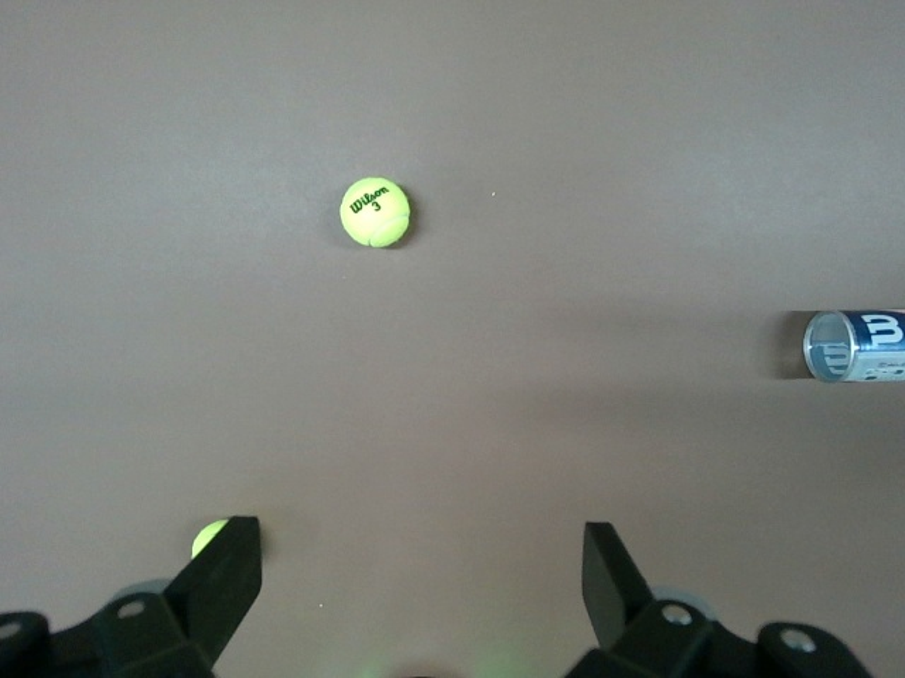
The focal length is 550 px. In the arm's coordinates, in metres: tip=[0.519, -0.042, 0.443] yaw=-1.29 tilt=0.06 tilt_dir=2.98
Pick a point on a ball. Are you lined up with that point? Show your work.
Ball: pixel (375, 212)
Spot straight below the gripper: (458, 344)
Error right in the image ≈ -0.076 m
Error up in the image ≈ 0.137 m
Image right, in the arm's axes = (cos(yaw), sin(yaw)) = (cos(-1.29), sin(-1.29)) = (0.277, -0.961)
Image up, in the arm's axes = (-sin(yaw), cos(yaw)) = (0.961, 0.277)
Move = error right × image right + error up × image up = -0.076 × (0.277, -0.961) + 0.137 × (0.961, 0.277) = (0.111, 0.111) m
New position = tip + move = (0.519, -0.042) + (0.111, 0.111) = (0.630, 0.069) m
Distance to move = √(0.111² + 0.111²) = 0.157 m
Lined up (within 0.02 m)? 0.157 ≥ 0.02, so no
